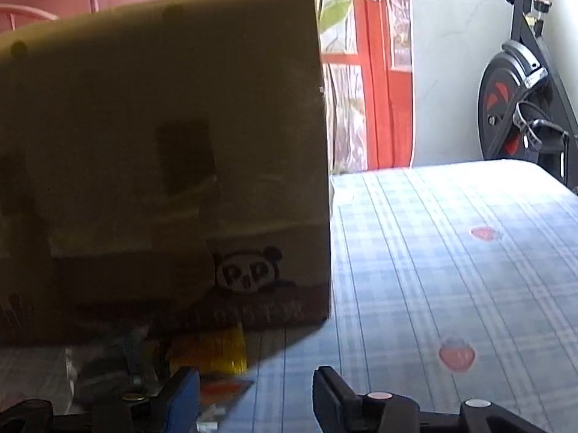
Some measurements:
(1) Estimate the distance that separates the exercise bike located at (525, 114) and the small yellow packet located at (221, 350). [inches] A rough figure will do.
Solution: 36
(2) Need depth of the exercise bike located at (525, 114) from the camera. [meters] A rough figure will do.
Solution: 0.81
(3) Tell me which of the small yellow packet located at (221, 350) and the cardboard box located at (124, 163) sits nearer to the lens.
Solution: cardboard box
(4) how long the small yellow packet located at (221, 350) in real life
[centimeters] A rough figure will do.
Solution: 5
